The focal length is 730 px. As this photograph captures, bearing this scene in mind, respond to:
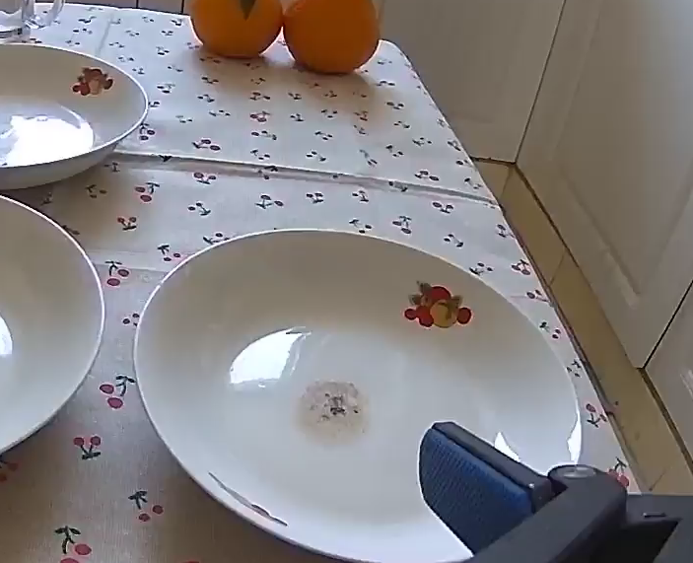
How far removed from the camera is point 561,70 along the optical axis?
1401mm

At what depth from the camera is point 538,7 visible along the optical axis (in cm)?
136.8

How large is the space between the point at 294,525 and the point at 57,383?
9.8cm

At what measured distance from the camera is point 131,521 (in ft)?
0.768

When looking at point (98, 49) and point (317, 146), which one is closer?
point (317, 146)

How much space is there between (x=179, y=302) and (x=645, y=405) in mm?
993

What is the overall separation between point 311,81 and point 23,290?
0.357m

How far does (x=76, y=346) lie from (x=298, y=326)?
0.341 ft

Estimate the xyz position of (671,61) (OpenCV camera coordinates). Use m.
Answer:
(0.528, -0.331, 1.044)

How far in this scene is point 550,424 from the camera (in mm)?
288

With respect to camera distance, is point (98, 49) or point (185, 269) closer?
point (185, 269)

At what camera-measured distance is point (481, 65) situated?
143.6cm

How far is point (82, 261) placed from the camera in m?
0.288

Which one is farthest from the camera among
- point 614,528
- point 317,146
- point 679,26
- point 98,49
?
point 679,26

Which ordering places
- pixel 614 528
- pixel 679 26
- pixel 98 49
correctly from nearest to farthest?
pixel 614 528
pixel 98 49
pixel 679 26

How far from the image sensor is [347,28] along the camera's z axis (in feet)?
1.878

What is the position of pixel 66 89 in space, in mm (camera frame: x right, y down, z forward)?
(-184, -129, 453)

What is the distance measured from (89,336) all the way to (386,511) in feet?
0.422

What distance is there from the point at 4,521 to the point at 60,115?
0.299m

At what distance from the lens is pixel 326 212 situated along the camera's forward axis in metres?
0.425

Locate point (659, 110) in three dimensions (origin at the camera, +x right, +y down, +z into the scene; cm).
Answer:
(51.3, -26.1, 108.2)

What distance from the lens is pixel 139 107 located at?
0.416 m

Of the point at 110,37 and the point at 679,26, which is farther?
the point at 679,26
